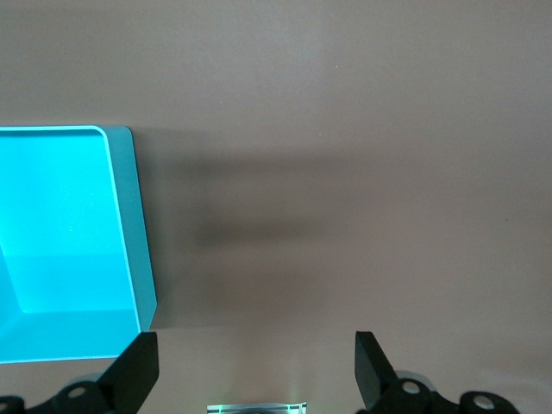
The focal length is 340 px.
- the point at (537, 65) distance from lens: 47 cm
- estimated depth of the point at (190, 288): 56 cm
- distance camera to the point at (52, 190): 50 cm
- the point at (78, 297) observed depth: 56 cm
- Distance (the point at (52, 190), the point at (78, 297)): 19 cm
